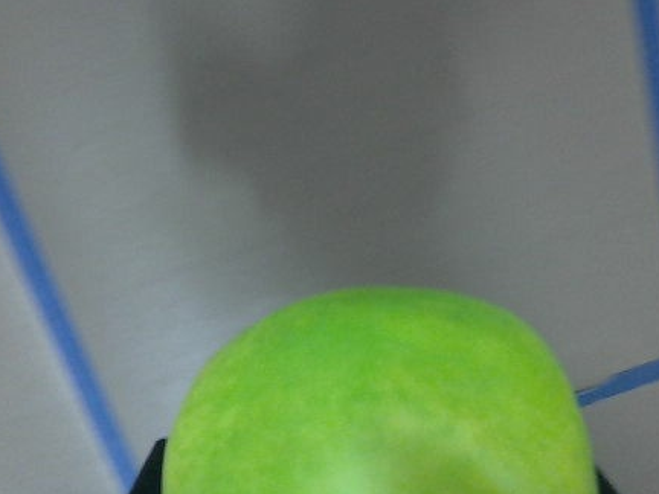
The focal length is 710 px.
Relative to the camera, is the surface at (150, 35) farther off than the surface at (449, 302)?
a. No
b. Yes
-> b
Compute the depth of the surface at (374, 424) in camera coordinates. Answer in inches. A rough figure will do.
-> 4 inches.
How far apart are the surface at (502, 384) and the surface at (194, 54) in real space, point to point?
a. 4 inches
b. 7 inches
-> b
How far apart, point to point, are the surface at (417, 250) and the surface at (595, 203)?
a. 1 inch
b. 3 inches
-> b
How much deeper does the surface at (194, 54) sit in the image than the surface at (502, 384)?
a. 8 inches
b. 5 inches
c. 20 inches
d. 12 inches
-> b
